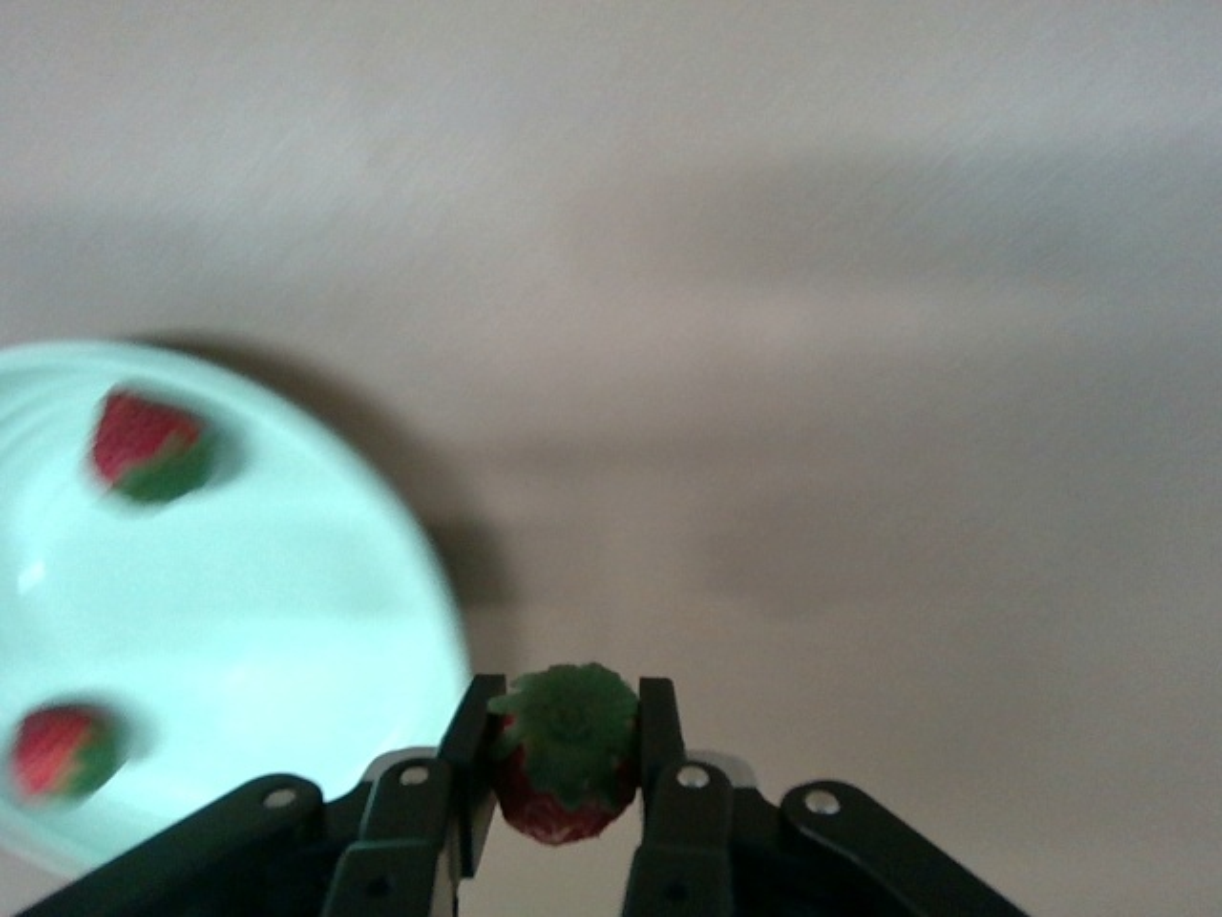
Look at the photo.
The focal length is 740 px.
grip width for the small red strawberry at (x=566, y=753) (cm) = 3
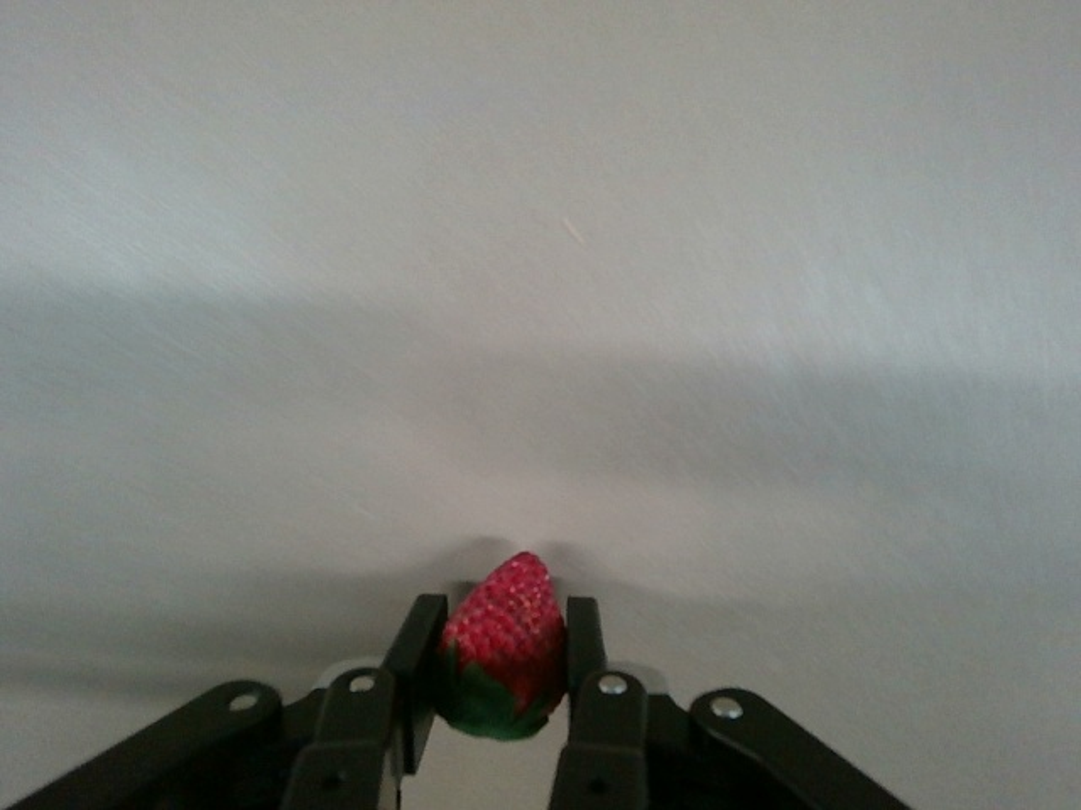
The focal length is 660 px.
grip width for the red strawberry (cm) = 3
